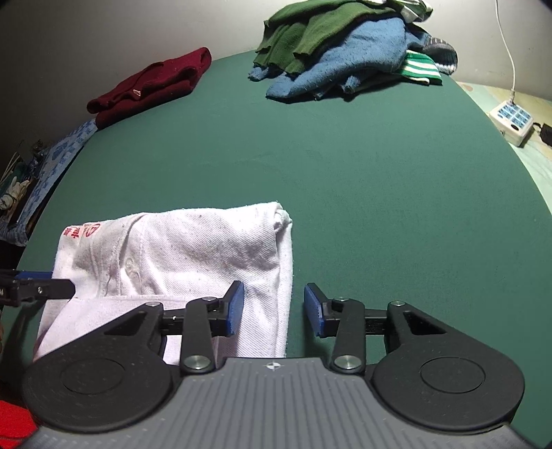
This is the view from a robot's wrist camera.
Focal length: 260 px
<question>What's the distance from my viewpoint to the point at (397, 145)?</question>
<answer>23.9cm</answer>
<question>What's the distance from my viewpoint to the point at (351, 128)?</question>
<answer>26.8cm</answer>
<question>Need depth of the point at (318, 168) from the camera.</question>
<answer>24.3cm</answer>
